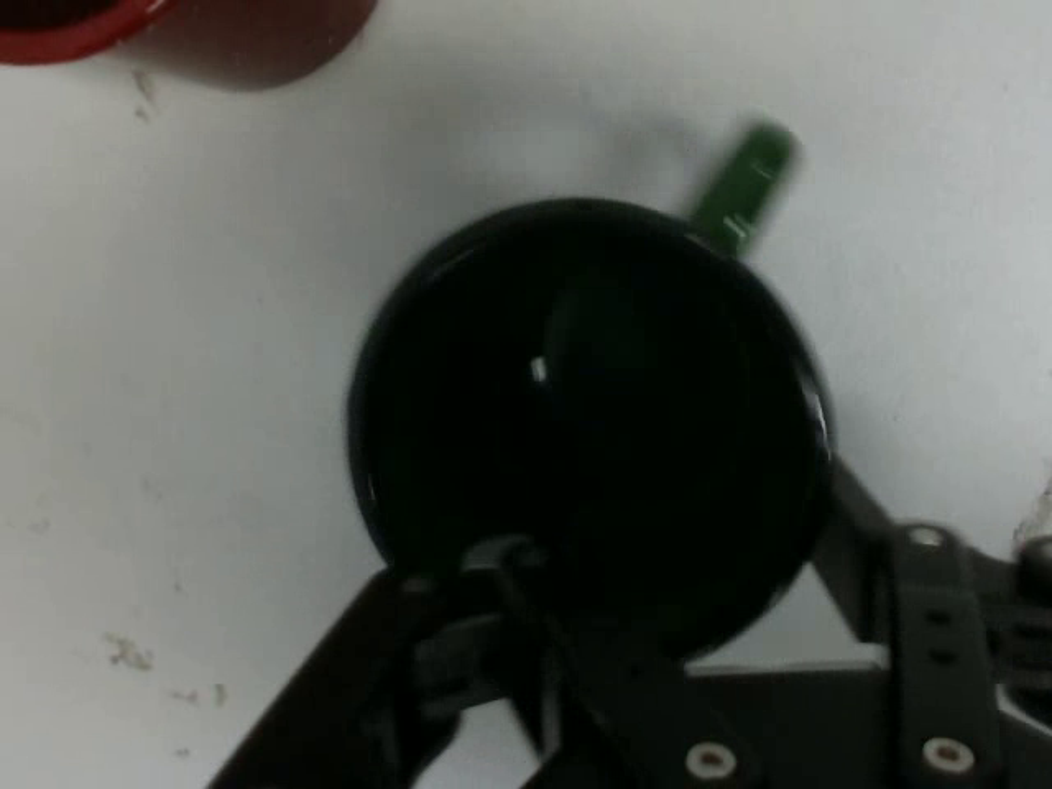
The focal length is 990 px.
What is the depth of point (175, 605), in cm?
28.7
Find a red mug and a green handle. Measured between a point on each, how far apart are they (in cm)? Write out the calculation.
Red mug: at (212, 33), depth ≈ 20.4 cm
Green handle: at (747, 175), depth ≈ 20.3 cm
Gap across the image ≈ 11.2 cm
Depth gap = 20.4 - 20.3 = 0.1 cm
Distance = sqrt(gap across the image^2 + depth gap^2) = sqrt(11.2^2 + 0.1^2) = 11.2 cm
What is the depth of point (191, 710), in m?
0.289
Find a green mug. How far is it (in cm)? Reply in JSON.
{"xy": [574, 396], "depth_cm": 24.4}
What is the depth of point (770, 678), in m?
0.115
